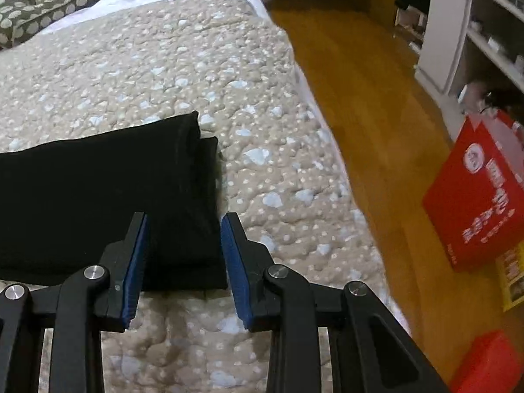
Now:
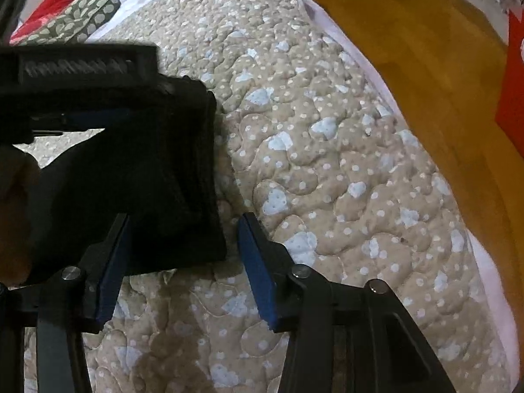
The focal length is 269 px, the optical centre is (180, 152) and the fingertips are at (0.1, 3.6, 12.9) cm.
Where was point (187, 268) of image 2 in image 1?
[184, 290]
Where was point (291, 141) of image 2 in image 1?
[281, 202]
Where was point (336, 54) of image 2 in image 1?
[315, 130]
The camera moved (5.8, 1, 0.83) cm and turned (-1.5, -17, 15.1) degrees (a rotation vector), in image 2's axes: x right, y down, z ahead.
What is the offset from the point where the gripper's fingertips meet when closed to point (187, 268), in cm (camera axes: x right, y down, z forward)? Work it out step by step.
Match in image 1: (184, 290)
Lens distortion: noticeable, but triangulation still works here
Corrected for the turn = (184, 290) rotated by (1.5, 17, -15.1) degrees = (303, 274)
Disparity in x = 303 - 187 = 116 px
Pixels from centre = 303 - 180 = 123 px
Depth = (focal length * move right - pixels from centre * move ahead) / disparity = (269 * 5.8 - 123 * 0.83) / 116 = (1560.2 - 102.09) / 116 = 1458.11 / 116 = 12.6 cm
Right of the camera: about 0.3 cm
Down from the camera: about 5.8 cm
Offset = (right, down, depth) - fingertips = (0.3, 5.8, 12.6) - (0.1, 3.6, 12.9) = (0.2, 2.2, -0.3) cm
Is that point where the fingertips would close? no
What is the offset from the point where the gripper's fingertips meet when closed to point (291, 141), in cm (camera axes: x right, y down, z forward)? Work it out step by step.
Match in image 1: (281, 202)
Lens distortion: small
Corrected for the turn = (281, 202) rotated by (1.5, 17, -15.1) degrees = (397, 159)
Disparity in x = 397 - 291 = 106 px
Pixels from centre = 397 - 180 = 217 px
Depth = (focal length * move right - pixels from centre * move ahead) / disparity = (269 * 5.8 - 217 * 0.83) / 106 = (1560.2 - 180.11) / 106 = 1380.09 / 106 = 13.0 cm
Right of the camera: about 5.7 cm
Down from the camera: about -0.6 cm
Offset = (right, down, depth) - fingertips = (5.7, -0.6, 13.0) - (0.1, 3.6, 12.9) = (5.6, -4.2, 0.1) cm
Is that point where the fingertips would close? no
